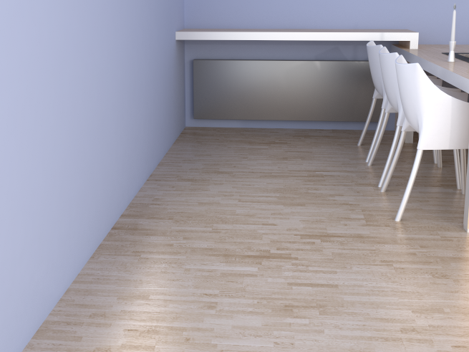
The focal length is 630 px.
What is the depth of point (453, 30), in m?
3.79
